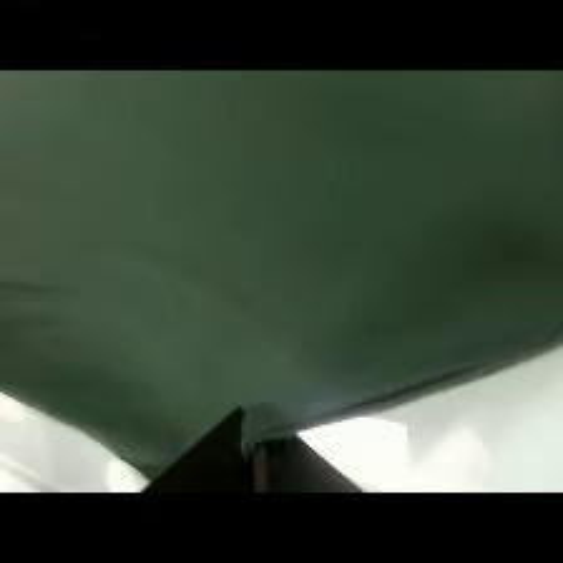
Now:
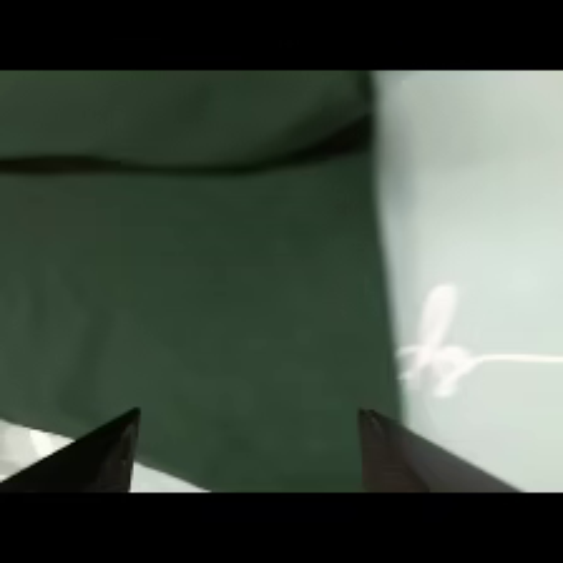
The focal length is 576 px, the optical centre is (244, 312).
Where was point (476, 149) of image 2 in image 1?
out of view
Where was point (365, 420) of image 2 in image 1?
on the gripper
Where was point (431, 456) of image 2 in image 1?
on the gripper
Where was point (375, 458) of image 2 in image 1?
on the gripper
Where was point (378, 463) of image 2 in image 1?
on the gripper
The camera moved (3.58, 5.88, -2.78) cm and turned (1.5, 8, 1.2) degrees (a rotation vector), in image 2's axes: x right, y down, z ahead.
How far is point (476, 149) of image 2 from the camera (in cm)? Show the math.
In image 1: out of view, so can't triangulate
Depth by eye ≈ 19.9 cm
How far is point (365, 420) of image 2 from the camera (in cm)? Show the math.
In image 1: it moves with the camera, so can't triangulate
Depth by eye ≈ 18.8 cm
